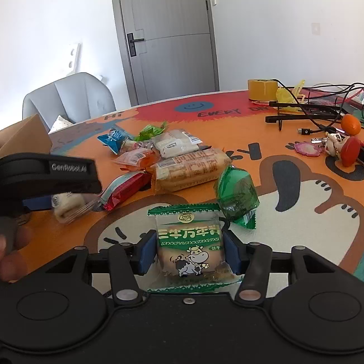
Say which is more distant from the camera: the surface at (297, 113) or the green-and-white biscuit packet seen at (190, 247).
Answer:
The surface at (297, 113)
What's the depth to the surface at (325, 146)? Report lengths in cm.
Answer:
24 cm
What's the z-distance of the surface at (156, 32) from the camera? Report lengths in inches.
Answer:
60 in
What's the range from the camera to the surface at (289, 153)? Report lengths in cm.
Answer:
26 cm
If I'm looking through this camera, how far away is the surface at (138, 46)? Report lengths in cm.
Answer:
158 cm
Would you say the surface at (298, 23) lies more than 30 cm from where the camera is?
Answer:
Yep
